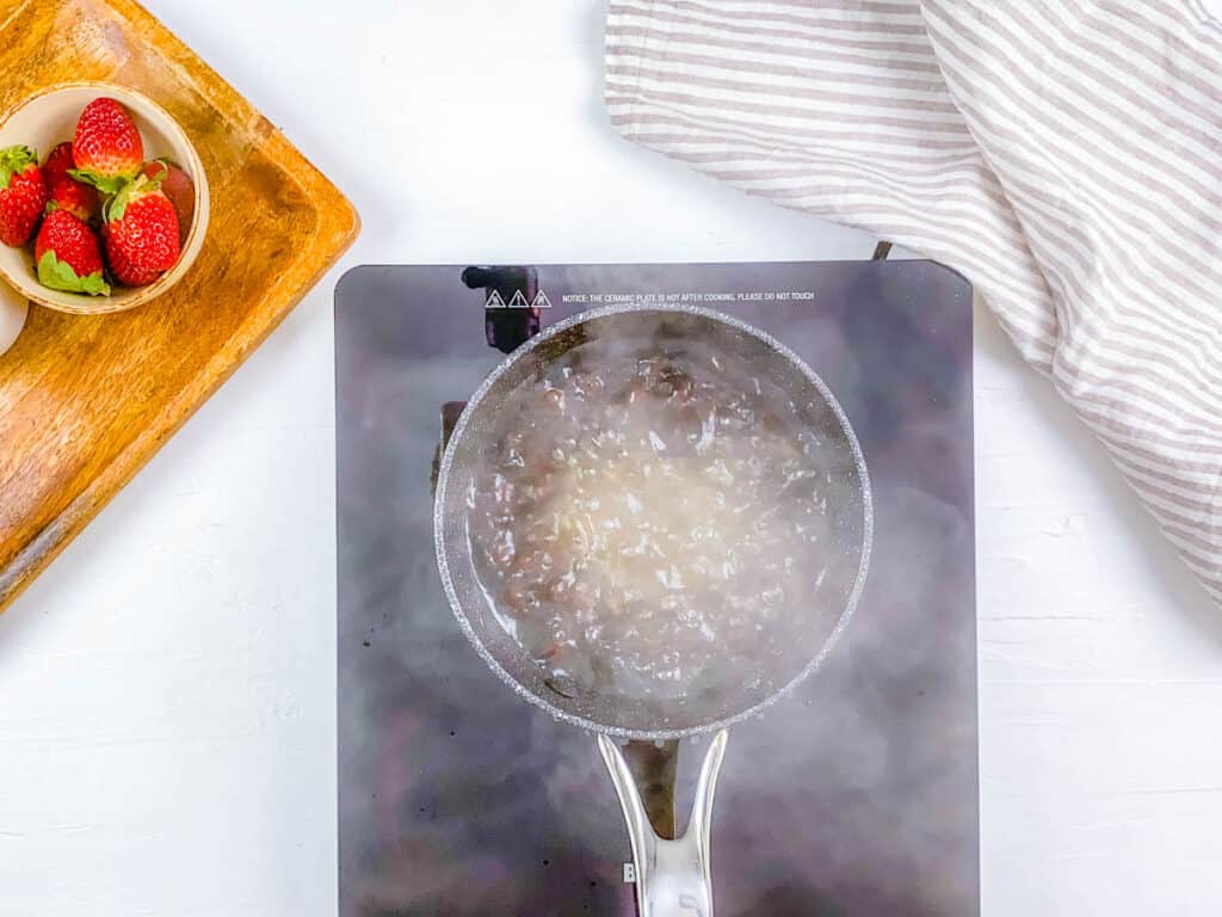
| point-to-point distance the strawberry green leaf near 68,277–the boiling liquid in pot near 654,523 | 0.263 metres. |
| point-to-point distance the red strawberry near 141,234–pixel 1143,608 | 0.464 metres. |
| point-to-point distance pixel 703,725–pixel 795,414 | 0.140 metres. |
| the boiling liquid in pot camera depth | 0.654 metres. |
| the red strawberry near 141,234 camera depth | 0.601 metres. |
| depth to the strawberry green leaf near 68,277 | 0.604 metres. |
